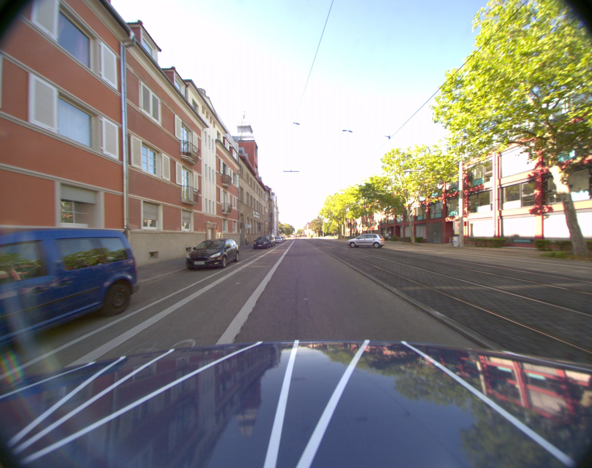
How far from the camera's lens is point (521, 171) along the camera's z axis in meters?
19.1

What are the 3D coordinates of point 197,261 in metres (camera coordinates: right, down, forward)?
(-4.60, 1.18, 9.61)

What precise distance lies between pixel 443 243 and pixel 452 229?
216 cm

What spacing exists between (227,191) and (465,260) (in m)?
22.1

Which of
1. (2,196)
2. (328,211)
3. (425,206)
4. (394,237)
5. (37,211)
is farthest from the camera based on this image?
(328,211)

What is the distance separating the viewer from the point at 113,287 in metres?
4.23

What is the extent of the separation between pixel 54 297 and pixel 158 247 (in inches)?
386

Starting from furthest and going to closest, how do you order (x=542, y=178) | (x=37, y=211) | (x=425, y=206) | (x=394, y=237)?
1. (x=394, y=237)
2. (x=425, y=206)
3. (x=542, y=178)
4. (x=37, y=211)

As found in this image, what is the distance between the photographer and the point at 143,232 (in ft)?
35.6

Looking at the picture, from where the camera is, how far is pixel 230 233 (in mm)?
24717

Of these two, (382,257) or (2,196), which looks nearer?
(2,196)

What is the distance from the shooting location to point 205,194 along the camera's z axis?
717 inches

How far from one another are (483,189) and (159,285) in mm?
30634

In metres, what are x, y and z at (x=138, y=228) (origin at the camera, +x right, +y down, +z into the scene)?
(-8.12, -0.41, 10.65)

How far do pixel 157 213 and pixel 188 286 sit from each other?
7.30 m

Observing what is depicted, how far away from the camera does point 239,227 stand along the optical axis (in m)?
29.0

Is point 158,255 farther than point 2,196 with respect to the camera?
Yes

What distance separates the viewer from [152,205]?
38.4 ft

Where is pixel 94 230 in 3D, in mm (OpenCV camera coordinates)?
(-8279, -220, 8490)

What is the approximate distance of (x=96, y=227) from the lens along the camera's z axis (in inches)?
335

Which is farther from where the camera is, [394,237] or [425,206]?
[394,237]

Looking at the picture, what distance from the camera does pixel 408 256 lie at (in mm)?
13311

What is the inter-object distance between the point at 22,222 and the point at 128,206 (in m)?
4.00
